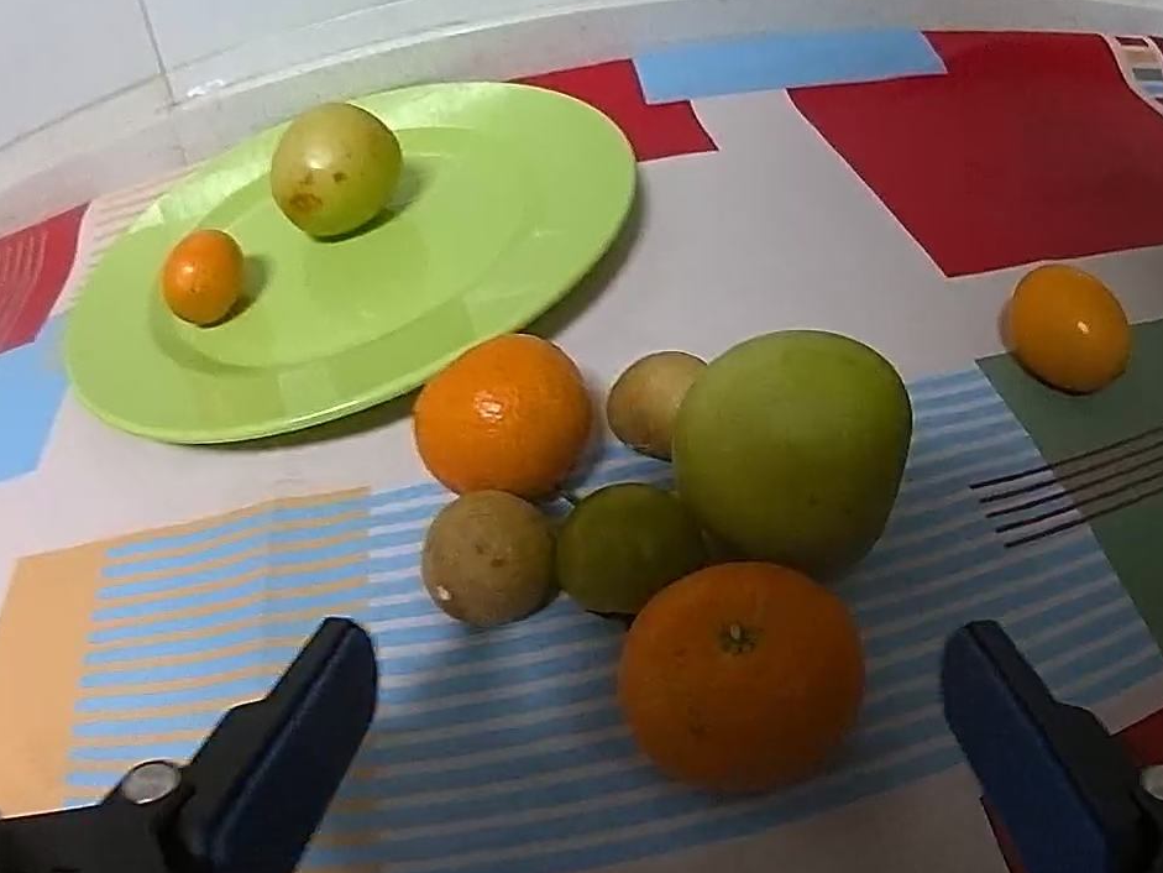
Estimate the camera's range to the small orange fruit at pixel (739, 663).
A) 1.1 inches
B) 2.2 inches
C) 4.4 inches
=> C) 4.4 inches
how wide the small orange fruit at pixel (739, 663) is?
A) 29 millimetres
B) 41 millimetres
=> B) 41 millimetres
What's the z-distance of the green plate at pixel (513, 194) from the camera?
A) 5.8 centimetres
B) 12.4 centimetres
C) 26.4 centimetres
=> C) 26.4 centimetres
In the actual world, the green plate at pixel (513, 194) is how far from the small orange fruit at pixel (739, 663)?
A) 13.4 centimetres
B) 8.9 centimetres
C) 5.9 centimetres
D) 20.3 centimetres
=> D) 20.3 centimetres
